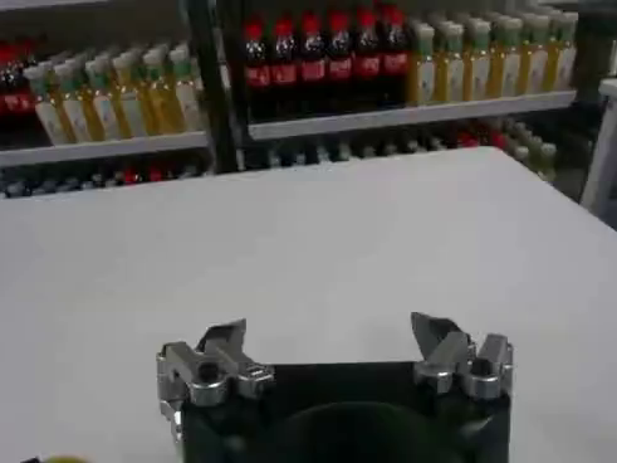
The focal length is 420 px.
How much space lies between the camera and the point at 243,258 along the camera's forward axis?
17.58 inches

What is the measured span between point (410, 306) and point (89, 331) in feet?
0.920

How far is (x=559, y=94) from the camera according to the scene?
108.1 centimetres

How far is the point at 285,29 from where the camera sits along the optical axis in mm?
1044

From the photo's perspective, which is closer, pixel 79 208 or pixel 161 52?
pixel 79 208

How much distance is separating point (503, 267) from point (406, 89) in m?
0.834

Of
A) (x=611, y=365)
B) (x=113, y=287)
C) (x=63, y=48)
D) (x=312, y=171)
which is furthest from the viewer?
(x=63, y=48)

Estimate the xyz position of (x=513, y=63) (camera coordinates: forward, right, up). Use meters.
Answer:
(1.060, 0.529, 0.433)

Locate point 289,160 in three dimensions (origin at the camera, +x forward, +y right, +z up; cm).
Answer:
(130.2, -5.8, 21.9)

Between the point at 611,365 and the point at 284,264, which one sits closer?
the point at 611,365

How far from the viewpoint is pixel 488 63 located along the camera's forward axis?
3.473 feet

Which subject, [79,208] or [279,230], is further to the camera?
[79,208]

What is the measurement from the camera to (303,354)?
1.050ft

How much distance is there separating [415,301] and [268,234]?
19.6 cm

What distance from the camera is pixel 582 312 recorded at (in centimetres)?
32.7

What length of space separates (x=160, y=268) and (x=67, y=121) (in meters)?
0.877

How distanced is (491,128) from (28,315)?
1245 mm

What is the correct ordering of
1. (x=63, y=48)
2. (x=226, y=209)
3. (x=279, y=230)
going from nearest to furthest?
(x=279, y=230)
(x=226, y=209)
(x=63, y=48)

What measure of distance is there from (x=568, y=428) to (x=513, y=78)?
3.458ft

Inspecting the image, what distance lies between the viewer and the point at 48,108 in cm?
108.4

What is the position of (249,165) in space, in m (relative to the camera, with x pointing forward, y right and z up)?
(1.116, -0.156, 0.174)

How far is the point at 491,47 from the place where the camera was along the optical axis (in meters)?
1.055

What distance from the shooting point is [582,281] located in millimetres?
361
